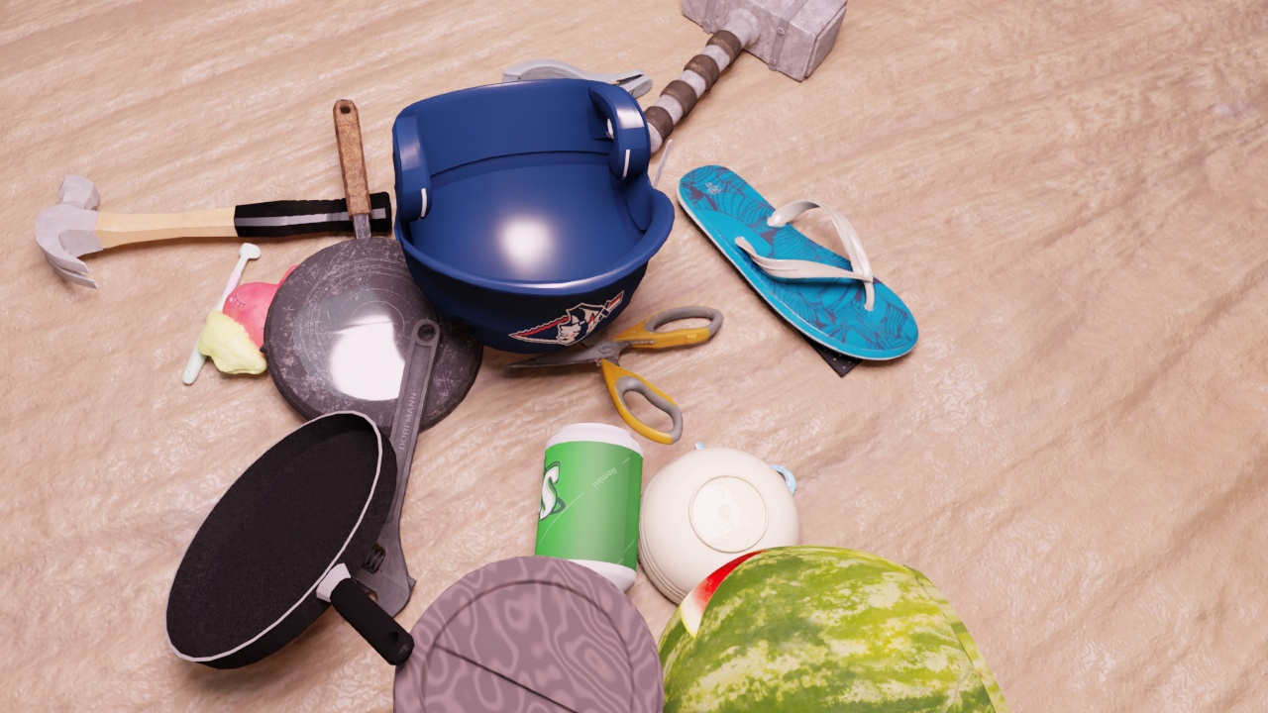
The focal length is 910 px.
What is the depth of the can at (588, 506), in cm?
78.7
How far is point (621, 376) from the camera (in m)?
0.842
